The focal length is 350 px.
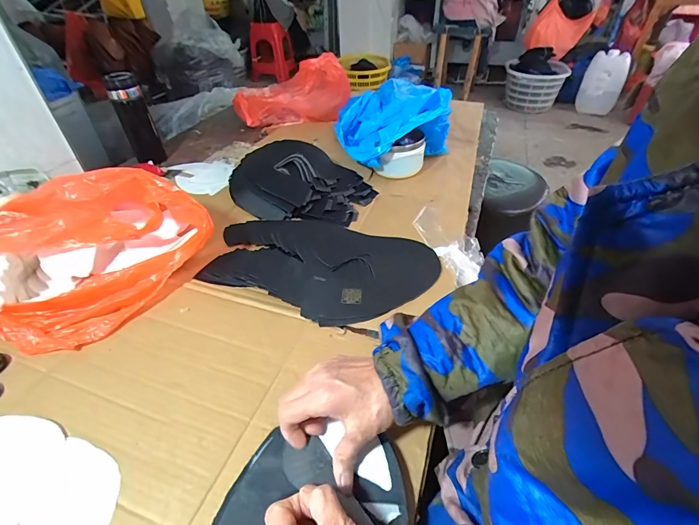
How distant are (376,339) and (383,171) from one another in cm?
45.0

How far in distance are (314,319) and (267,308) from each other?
0.241 feet

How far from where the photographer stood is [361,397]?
32.7 cm

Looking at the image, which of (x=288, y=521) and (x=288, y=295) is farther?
(x=288, y=295)

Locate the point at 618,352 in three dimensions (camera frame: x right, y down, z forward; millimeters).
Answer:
(81, 27, 107)

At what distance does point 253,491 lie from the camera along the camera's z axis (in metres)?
0.334

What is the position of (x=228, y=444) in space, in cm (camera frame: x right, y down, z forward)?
(-12.7, 19.1, 37.1)

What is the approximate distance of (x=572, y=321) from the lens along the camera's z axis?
0.475 ft

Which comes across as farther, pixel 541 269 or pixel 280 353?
pixel 280 353

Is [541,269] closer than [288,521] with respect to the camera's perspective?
No

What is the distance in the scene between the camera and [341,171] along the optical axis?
2.540ft

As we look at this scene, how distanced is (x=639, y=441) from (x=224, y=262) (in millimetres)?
570

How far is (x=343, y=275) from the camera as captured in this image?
0.542 m

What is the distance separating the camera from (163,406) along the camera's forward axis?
0.405 meters

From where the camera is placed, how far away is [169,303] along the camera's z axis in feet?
1.711

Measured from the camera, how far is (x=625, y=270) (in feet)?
0.451

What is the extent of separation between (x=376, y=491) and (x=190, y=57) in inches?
105.49

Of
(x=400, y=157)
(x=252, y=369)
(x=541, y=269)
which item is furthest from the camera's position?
(x=400, y=157)

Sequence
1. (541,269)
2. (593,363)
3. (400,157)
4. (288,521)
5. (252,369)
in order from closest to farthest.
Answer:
(593,363) < (288,521) < (541,269) < (252,369) < (400,157)

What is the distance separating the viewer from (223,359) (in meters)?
0.455

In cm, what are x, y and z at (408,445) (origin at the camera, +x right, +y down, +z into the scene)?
(6.2, 19.3, 37.3)

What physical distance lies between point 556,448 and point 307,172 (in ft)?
2.209

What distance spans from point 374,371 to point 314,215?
404mm
